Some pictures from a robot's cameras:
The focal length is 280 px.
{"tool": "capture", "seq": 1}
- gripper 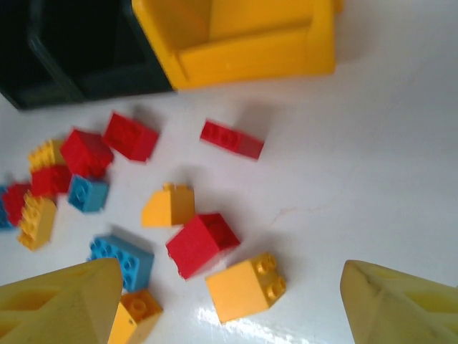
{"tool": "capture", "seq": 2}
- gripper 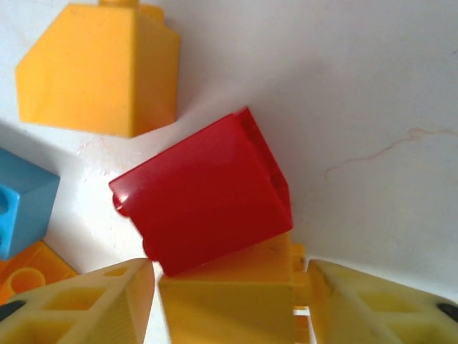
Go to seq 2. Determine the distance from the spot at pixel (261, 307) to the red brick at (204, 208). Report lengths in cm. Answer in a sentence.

They're about 3.1 centimeters apart.

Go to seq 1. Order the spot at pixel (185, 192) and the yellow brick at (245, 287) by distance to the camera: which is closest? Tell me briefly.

Should be the yellow brick at (245, 287).

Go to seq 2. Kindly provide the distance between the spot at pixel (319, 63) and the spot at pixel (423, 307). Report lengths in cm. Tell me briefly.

About 6.9 centimeters.

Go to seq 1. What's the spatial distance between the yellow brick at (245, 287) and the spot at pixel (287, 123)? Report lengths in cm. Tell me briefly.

Straight line: 11.7 centimeters.

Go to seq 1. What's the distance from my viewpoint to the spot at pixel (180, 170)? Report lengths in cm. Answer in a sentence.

The camera is 25.1 centimeters from the spot at pixel (180, 170).

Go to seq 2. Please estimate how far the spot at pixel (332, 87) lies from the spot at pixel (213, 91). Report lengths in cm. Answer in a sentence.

I'd say 3.8 centimeters.

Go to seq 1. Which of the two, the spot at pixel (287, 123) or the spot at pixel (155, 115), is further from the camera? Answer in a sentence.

I think the spot at pixel (155, 115).

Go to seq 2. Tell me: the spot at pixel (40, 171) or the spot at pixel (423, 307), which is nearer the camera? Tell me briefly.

The spot at pixel (423, 307), I think.

